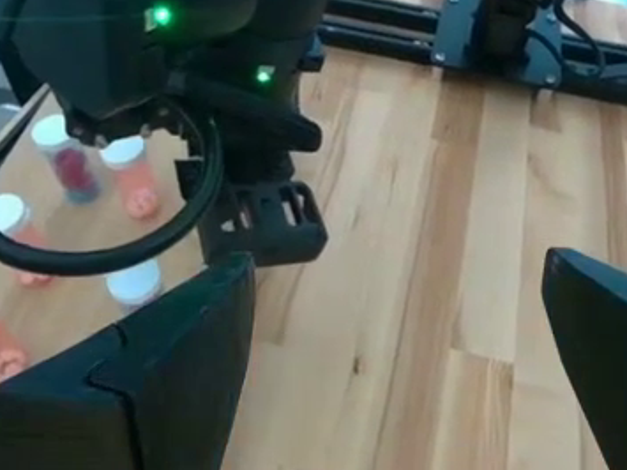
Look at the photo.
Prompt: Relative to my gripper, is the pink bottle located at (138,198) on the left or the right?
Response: left

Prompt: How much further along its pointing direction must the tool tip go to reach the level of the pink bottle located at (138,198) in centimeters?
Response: 25.0cm

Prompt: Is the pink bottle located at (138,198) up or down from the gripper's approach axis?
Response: down

